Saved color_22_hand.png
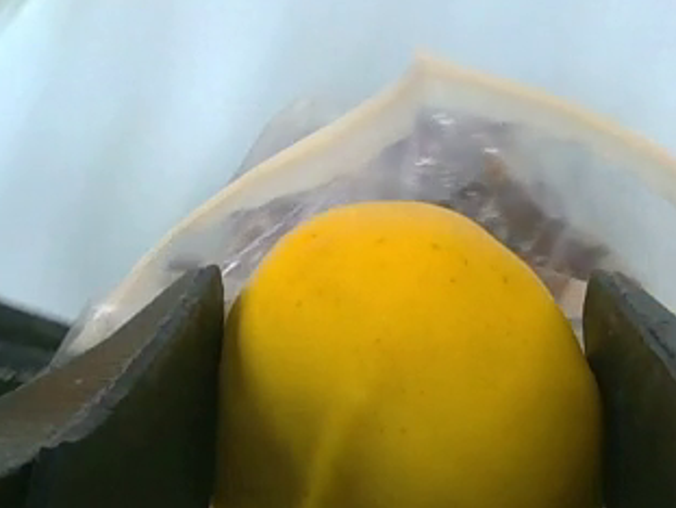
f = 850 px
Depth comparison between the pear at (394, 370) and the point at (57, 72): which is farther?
The point at (57, 72)
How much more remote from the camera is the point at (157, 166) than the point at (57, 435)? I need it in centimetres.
Roughly 30cm
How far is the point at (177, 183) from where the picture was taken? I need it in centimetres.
Roughly 37cm
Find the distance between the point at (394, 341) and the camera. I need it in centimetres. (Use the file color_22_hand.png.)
Roughly 11cm
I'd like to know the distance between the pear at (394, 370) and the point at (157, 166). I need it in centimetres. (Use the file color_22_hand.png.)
Roughly 29cm
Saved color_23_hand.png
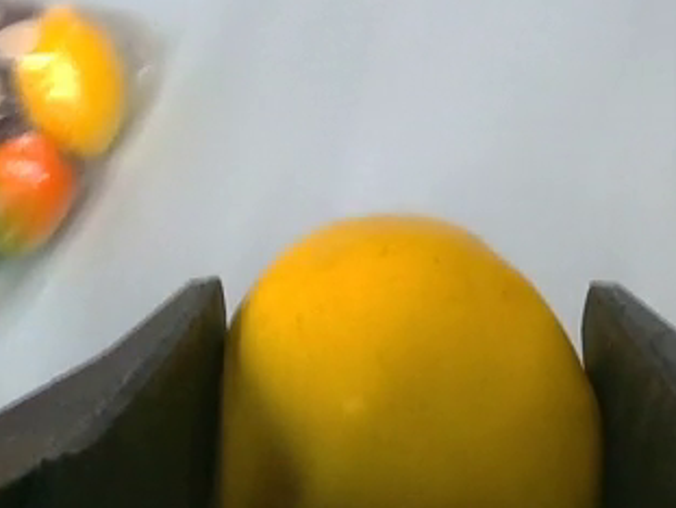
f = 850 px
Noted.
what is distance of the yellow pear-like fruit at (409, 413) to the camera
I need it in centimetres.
Roughly 11cm
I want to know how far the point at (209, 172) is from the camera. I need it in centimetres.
Roughly 51cm
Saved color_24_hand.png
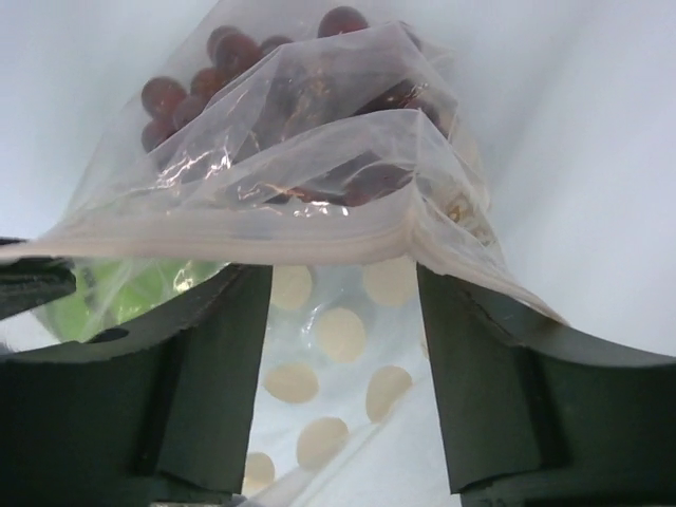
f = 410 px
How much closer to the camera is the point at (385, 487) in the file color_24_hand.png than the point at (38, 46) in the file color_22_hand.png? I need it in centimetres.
20cm
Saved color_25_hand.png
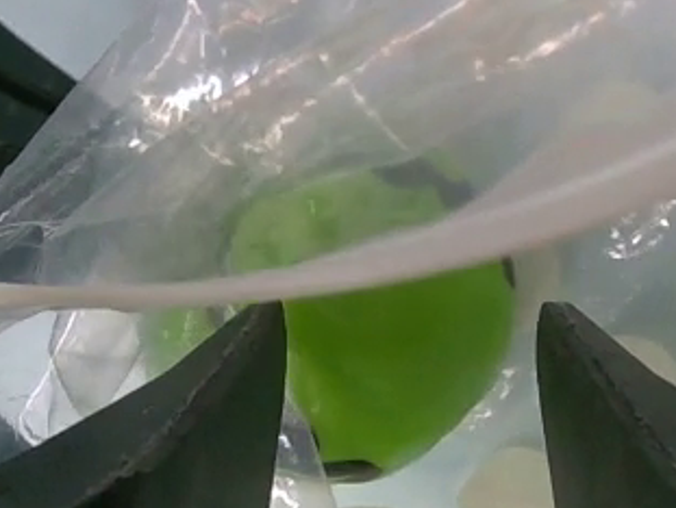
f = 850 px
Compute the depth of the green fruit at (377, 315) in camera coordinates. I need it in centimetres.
Roughly 18cm
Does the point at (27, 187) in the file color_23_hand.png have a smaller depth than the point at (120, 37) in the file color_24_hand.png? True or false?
False
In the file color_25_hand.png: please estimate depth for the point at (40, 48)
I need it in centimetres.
Roughly 33cm
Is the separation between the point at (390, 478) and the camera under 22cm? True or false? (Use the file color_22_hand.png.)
True
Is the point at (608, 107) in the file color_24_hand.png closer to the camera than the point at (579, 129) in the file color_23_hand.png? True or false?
True
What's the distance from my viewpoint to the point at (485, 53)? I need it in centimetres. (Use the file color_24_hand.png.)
Roughly 23cm
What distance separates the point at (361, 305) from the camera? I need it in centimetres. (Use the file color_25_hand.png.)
Roughly 18cm
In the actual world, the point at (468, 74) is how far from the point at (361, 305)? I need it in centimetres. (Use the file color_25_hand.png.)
Roughly 7cm
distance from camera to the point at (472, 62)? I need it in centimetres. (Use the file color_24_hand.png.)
Roughly 23cm
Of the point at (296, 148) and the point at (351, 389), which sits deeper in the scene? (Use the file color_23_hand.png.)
The point at (296, 148)
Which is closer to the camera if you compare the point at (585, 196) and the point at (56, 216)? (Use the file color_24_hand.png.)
The point at (585, 196)
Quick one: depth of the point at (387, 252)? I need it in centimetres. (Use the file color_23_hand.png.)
Roughly 12cm
